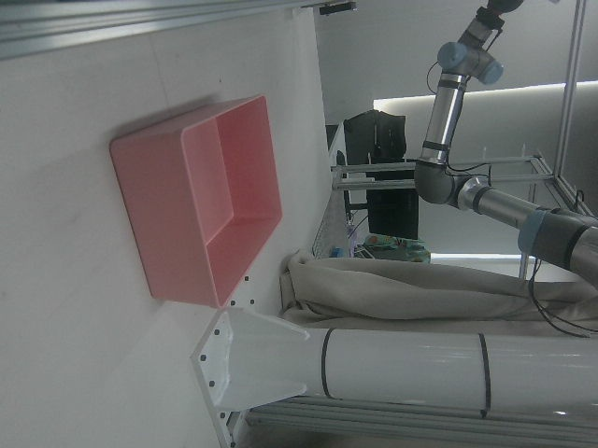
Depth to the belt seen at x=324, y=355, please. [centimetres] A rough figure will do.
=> about 74 centimetres
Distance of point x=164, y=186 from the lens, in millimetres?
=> about 508 millimetres
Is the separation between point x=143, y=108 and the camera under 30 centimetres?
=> no
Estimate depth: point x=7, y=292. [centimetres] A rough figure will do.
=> about 38 centimetres
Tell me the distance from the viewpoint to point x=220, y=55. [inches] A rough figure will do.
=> about 32 inches
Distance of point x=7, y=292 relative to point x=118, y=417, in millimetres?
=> about 226 millimetres
